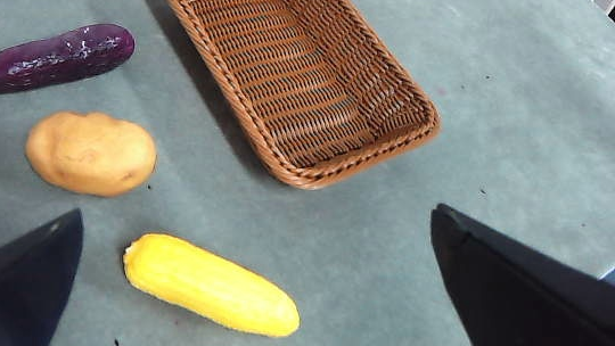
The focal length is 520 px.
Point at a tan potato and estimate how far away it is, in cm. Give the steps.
Pixel: (92, 154)
Opposite edges: (27, 137), (154, 169)
Apparent span = √((154 − 27)² + (169 − 137)²) = 131 px
Physical span ≈ 9.4 cm
Depth = focal length × physical span ÷ apparent span = 520 × 9.4 ÷ 131 = 37.3 cm
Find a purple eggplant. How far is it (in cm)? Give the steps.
Pixel: (38, 60)
Opposite edges: (24, 44), (36, 87)
Apparent span = √((36 − 24)² + (87 − 44)²) = 45 px
Physical span ≈ 3.8 cm
Depth = focal length × physical span ÷ apparent span = 520 × 3.8 ÷ 45 = 43.9 cm
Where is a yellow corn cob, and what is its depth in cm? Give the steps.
Pixel: (211, 282)
Opposite edges: (126, 249), (299, 325)
Apparent span = √((299 − 126)² + (325 − 249)²) = 189 px
Physical span ≈ 13.8 cm
Depth = focal length × physical span ÷ apparent span = 520 × 13.8 ÷ 189 = 38.0 cm
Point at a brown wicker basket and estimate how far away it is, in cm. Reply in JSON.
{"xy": [287, 52], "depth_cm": 57.2}
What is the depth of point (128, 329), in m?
0.365
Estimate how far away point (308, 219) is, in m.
0.466
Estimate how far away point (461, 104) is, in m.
0.630
